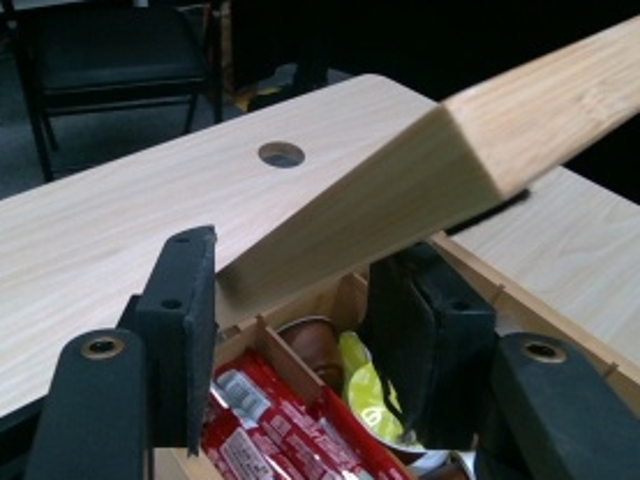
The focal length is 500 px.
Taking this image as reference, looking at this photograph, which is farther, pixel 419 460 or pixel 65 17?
pixel 65 17

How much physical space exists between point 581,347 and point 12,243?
0.406 m

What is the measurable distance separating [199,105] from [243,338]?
1.639m

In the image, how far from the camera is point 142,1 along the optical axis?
1885 mm

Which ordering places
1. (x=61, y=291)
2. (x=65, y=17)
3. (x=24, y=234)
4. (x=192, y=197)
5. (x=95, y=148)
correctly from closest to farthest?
1. (x=61, y=291)
2. (x=24, y=234)
3. (x=192, y=197)
4. (x=65, y=17)
5. (x=95, y=148)

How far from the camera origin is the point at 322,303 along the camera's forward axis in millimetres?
315

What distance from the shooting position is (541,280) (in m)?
0.450

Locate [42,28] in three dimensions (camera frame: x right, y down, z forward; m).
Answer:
(-0.668, -0.512, 1.131)

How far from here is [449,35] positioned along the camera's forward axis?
130.3cm

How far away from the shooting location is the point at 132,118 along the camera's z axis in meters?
1.670

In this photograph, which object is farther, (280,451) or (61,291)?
(61,291)

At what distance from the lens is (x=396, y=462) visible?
0.229m

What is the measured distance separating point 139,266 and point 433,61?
1177 mm

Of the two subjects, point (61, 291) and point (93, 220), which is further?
point (93, 220)

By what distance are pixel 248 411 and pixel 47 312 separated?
187 mm

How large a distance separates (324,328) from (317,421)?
0.214 ft

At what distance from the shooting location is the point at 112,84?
1037 millimetres

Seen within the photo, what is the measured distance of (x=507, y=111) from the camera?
2.65 inches

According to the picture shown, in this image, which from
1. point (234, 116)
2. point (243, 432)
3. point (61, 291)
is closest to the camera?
point (243, 432)

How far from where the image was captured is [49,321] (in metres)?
0.332

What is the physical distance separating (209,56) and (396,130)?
2.391ft

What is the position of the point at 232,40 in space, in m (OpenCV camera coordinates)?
(-0.297, -0.672, 1.665)

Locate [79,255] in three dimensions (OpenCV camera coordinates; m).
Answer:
(-0.193, 0.012, 0.382)
